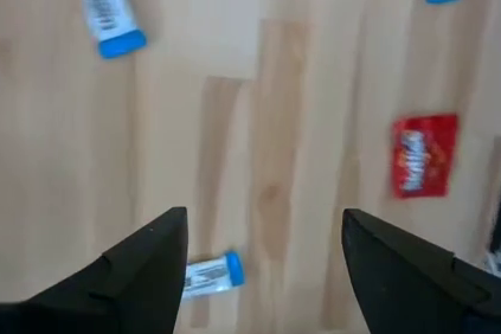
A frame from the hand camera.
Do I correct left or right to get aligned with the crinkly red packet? Right.
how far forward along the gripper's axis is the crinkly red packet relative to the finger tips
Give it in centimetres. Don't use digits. Twenty-five centimetres.
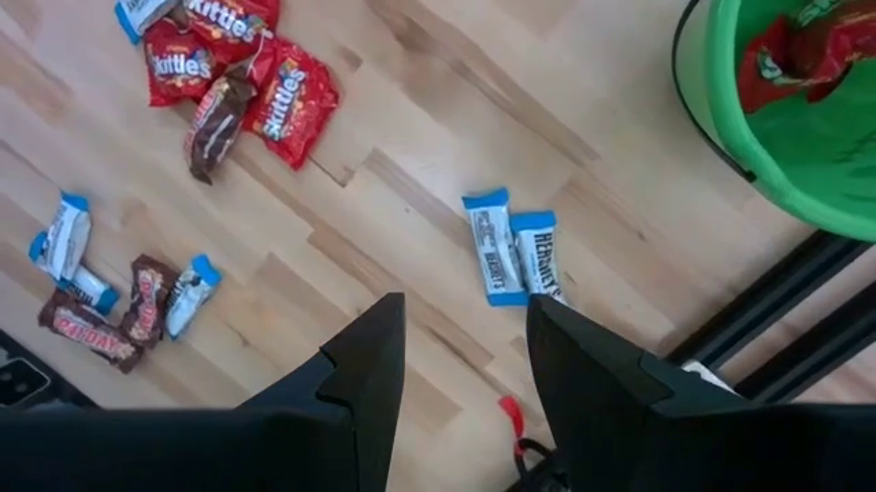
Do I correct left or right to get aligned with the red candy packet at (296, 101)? Left.
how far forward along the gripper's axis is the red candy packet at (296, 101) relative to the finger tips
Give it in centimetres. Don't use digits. Twenty-six centimetres.
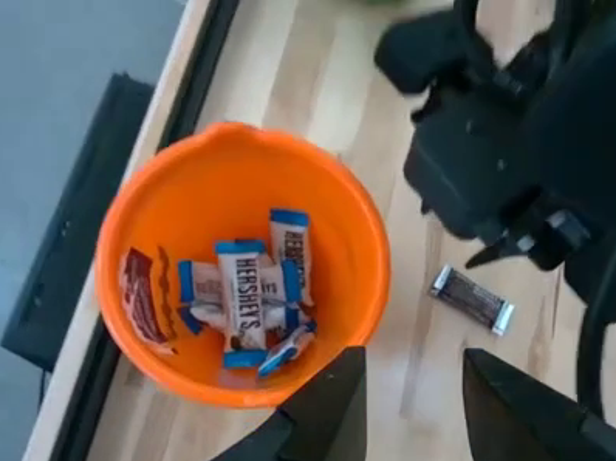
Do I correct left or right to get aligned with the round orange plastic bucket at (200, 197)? Left.
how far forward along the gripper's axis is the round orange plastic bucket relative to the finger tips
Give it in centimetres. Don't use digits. Twenty-five centimetres.
